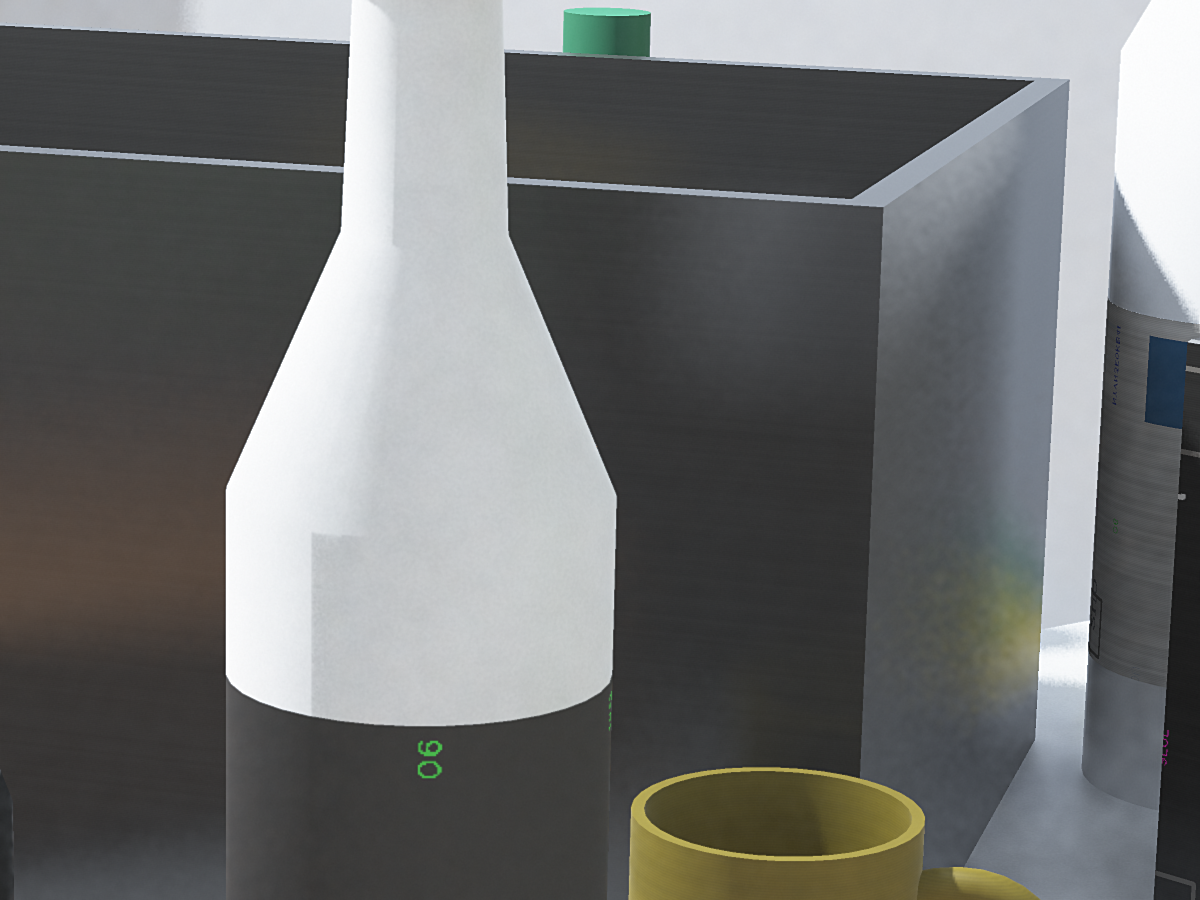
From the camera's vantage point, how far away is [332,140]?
3.826 ft

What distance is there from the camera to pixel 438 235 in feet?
2.12

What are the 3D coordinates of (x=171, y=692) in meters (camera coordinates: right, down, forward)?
(-0.112, 0.063, 0.900)

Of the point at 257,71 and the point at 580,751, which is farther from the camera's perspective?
the point at 257,71

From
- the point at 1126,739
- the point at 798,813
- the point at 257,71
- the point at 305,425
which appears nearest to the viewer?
the point at 305,425

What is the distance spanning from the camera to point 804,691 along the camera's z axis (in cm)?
85.1

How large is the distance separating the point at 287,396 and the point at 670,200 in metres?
0.20

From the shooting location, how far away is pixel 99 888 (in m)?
0.92

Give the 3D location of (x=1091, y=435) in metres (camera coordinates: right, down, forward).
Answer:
(0.518, -0.015, 3.640)

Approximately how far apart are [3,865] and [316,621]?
73mm

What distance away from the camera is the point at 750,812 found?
2.743 ft

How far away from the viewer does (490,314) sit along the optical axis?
0.65 metres

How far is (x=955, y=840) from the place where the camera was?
1.00m

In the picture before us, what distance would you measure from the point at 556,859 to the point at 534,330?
0.10m

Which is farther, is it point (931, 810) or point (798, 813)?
point (931, 810)

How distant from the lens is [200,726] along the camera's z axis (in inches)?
35.40

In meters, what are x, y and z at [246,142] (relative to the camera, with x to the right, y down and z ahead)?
(-0.120, -0.105, 1.175)

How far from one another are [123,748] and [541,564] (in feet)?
0.95

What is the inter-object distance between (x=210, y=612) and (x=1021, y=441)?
293 mm

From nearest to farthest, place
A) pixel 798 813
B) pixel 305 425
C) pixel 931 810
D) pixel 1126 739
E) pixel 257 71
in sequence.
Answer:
pixel 305 425 → pixel 798 813 → pixel 931 810 → pixel 1126 739 → pixel 257 71

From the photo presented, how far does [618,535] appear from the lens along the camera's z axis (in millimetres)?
857
